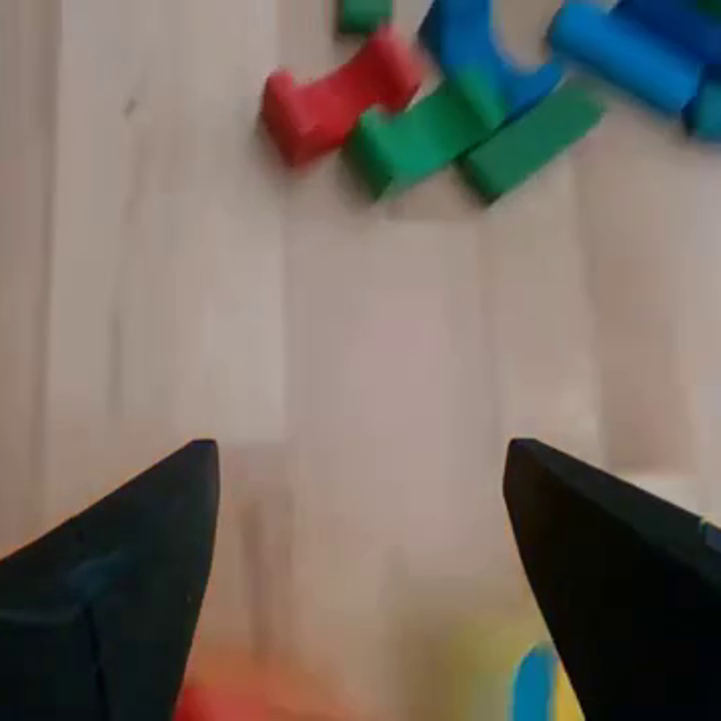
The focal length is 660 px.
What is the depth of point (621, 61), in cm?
31.1
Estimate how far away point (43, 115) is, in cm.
27.0
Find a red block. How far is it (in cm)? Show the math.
Pixel: (315, 111)
Endpoints: (269, 127), (415, 55)
Span in the image = √((415 − 269)² + (127 − 55)²) = 163 px
Actual span ≈ 6.8 cm
Distance from the camera = focal length × actual span ÷ span in the image = 660 × 6.8 ÷ 163 = 27.5 cm
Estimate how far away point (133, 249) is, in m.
0.27
